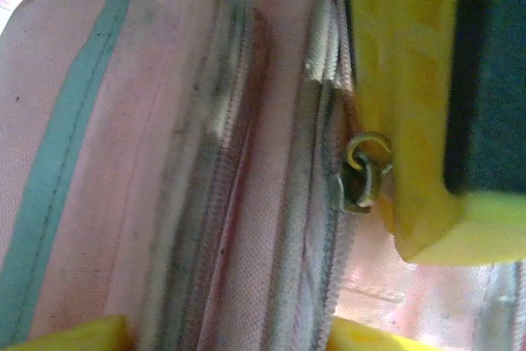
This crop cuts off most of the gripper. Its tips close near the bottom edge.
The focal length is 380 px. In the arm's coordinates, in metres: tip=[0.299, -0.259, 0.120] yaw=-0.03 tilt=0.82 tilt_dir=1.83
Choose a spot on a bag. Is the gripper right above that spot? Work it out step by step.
Bag: pixel (189, 234)
Spot straight below the gripper: (220, 336)
Offset right in the image ≈ -0.002 m
Offset up in the image ≈ 0.022 m
Image right, in the arm's axes = (cos(yaw), sin(yaw)) = (cos(-0.03), sin(-0.03)) = (1.000, -0.030)
Image up, in the arm's axes = (-sin(yaw), cos(yaw)) = (0.030, 1.000)
Move = offset right * image right + offset up * image up = -0.002 * (1.000, -0.030) + 0.022 * (0.030, 1.000) = (-0.001, 0.022) m
Target = tip + move = (0.299, -0.259) + (-0.001, 0.022) = (0.298, -0.237) m
Distance to move = sqrt((-0.001)^2 + 0.022^2) = 0.022 m
Lined up (within 0.02 m)? 0.022 >= 0.02, so no
